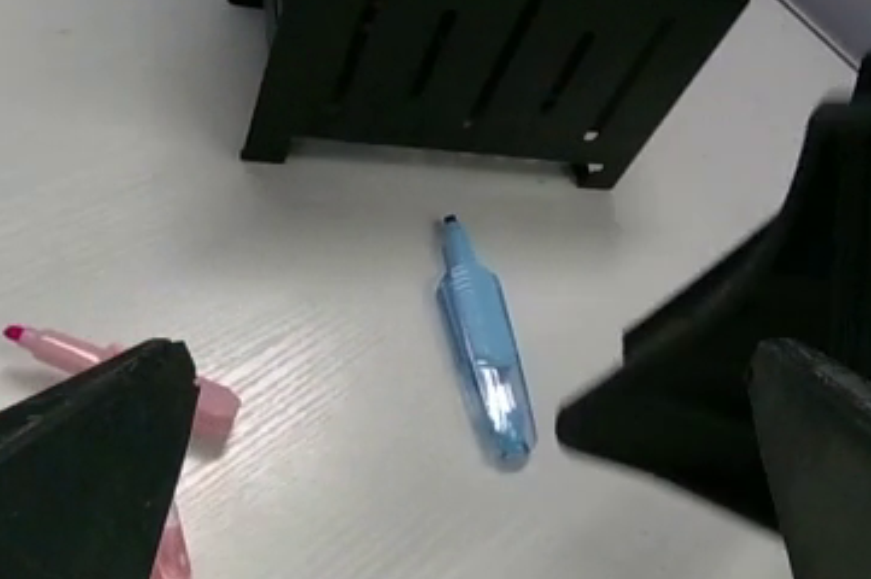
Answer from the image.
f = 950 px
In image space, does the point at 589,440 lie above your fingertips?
no

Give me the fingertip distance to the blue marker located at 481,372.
23.3 cm

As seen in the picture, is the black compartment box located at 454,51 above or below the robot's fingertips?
above

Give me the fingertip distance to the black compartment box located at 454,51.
25.0 cm

